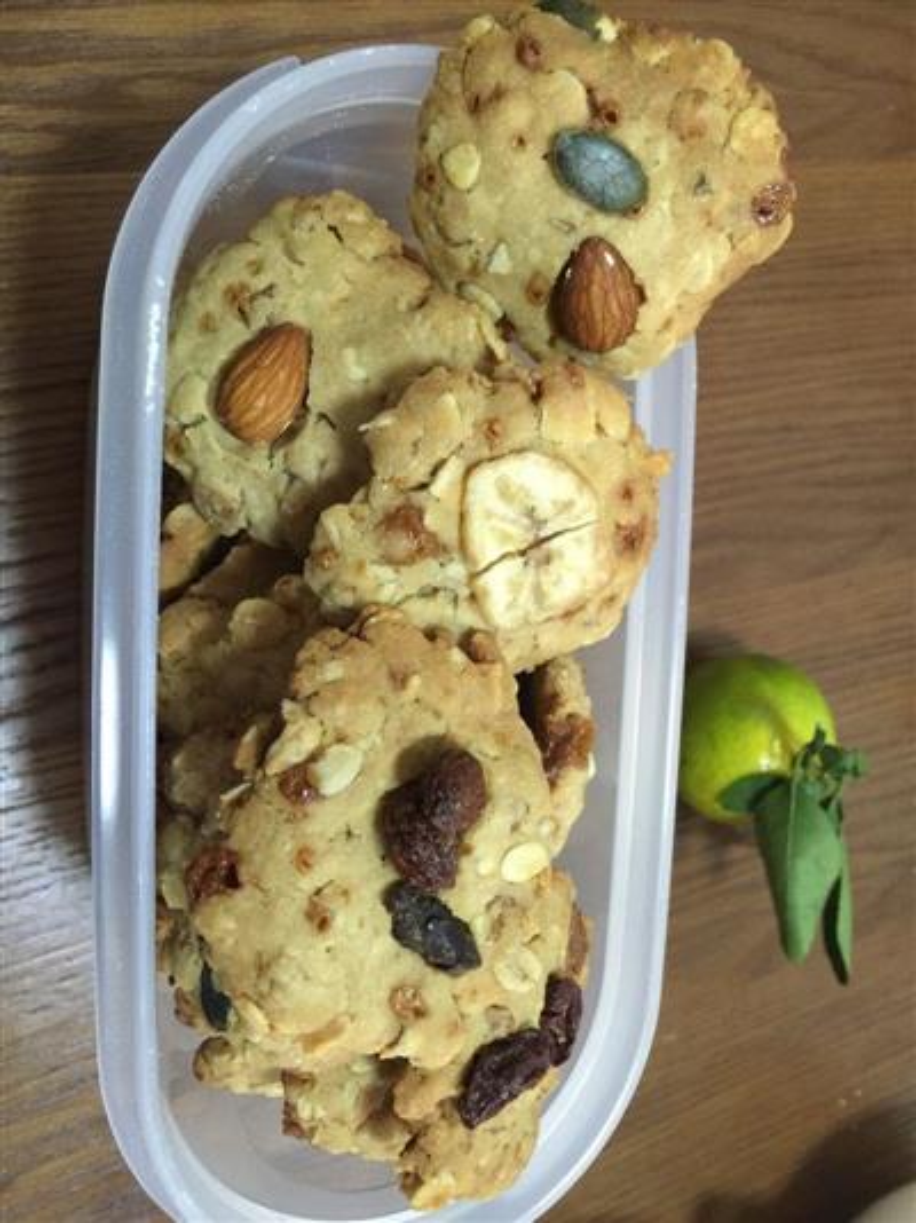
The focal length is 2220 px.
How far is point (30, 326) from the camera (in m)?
0.42
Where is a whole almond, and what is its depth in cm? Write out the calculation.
Pixel: (266, 383)
Opposite edges: (239, 438), (296, 326)
Apparent size = √((296 - 239)² + (438 - 326)²) = 126 px
Actual size ≈ 2.2 cm
Distance from the camera = focal length · actual size / apparent size = 2220 · 2.2 / 126 = 38.8 cm
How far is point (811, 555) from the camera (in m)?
0.53
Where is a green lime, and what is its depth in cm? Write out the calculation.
Pixel: (745, 724)
Opposite edges: (681, 788), (802, 672)
Apparent size = √((802 - 681)² + (788 - 672)²) = 168 px
Actual size ≈ 3.7 cm
Distance from the camera = focal length · actual size / apparent size = 2220 · 3.7 / 168 = 48.9 cm
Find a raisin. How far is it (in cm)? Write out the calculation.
Pixel: (433, 818)
Opposite edges: (406, 878), (463, 752)
Apparent size = √((463 - 406)² + (878 - 752)²) = 138 px
Actual size ≈ 2.3 cm
Distance from the camera = focal length · actual size / apparent size = 2220 · 2.3 / 138 = 37.0 cm
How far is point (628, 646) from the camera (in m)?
0.46
